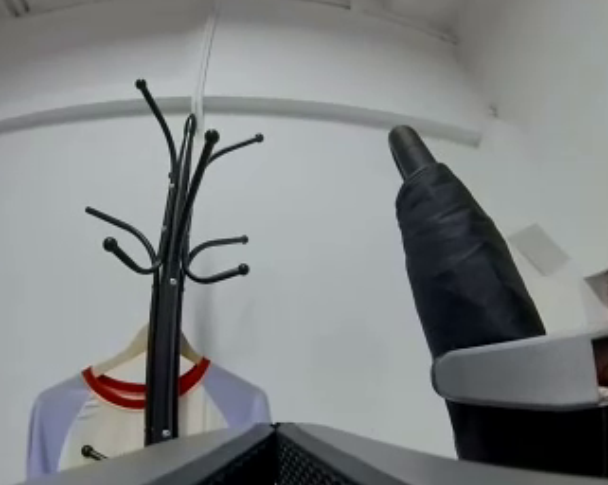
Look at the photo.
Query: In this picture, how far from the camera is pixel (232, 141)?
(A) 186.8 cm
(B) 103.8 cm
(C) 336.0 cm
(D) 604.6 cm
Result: B
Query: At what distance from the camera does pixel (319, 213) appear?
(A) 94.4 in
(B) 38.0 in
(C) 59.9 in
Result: B
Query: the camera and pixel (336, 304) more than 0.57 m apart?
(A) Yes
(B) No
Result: A
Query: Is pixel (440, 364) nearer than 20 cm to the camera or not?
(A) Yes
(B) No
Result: A
